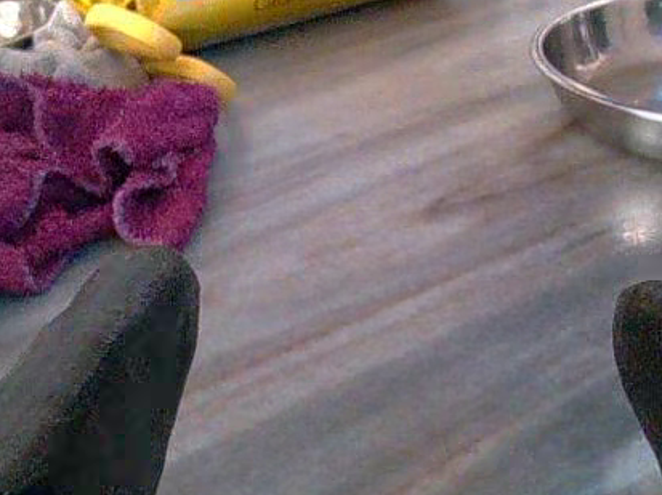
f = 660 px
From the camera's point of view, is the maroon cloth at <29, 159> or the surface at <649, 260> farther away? The maroon cloth at <29, 159>
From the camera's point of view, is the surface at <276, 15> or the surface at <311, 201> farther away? The surface at <276, 15>
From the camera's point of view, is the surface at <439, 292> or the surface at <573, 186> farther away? The surface at <573, 186>
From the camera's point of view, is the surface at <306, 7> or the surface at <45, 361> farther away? The surface at <306, 7>
